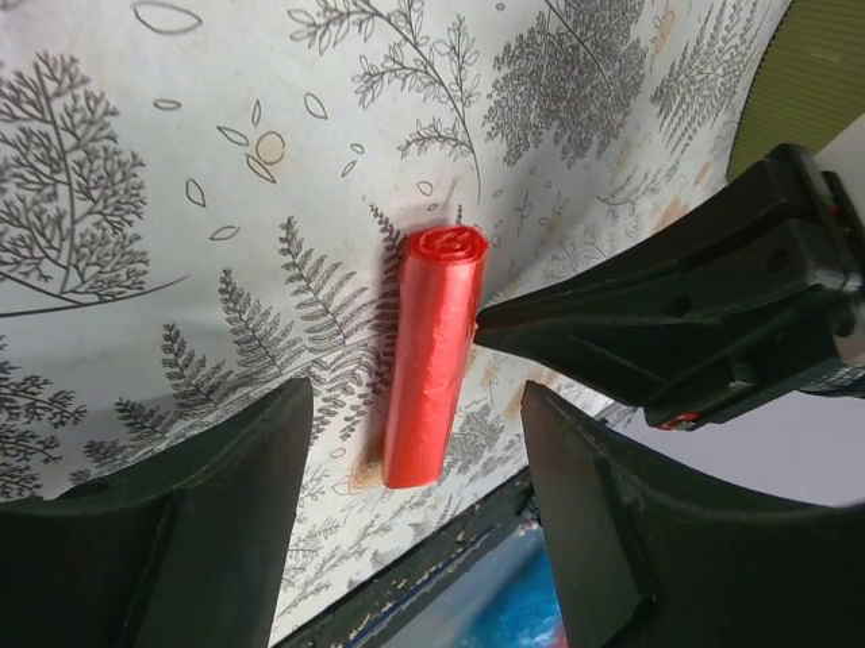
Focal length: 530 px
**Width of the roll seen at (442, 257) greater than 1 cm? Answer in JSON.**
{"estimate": true}

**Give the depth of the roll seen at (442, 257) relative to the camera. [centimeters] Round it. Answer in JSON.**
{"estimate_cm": 16}

